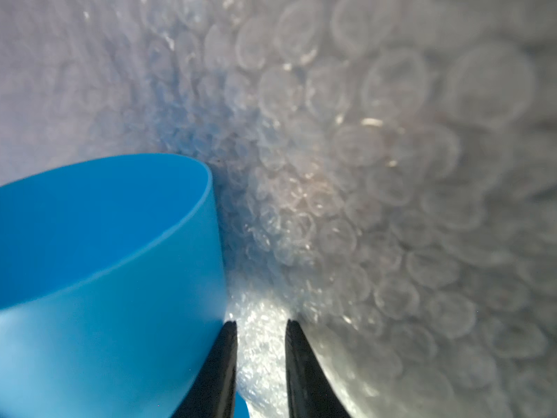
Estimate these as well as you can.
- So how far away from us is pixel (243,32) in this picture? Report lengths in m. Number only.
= 0.060
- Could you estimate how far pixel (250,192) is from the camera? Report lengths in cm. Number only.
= 8.4
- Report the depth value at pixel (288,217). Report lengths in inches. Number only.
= 3.1
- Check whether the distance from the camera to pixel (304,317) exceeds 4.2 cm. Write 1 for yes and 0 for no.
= 1
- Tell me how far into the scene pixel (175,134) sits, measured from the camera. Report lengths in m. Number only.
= 0.094
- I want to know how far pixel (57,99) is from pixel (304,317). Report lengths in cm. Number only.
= 21.0
